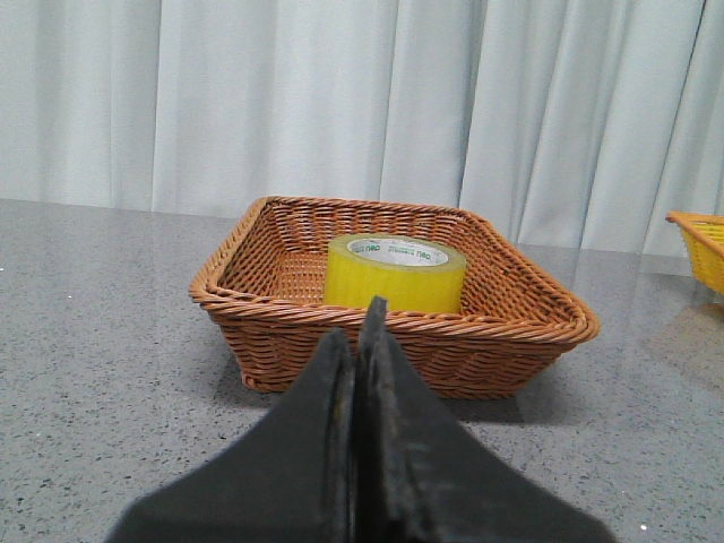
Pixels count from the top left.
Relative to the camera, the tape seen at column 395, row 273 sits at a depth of 39.3 cm.
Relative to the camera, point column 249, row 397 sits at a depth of 33.5 cm.
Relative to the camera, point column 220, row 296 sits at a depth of 30.1 cm.
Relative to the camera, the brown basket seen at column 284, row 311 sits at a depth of 29.7 cm.
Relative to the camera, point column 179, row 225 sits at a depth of 73.6 cm.
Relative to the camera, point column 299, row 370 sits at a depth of 33.2 cm.
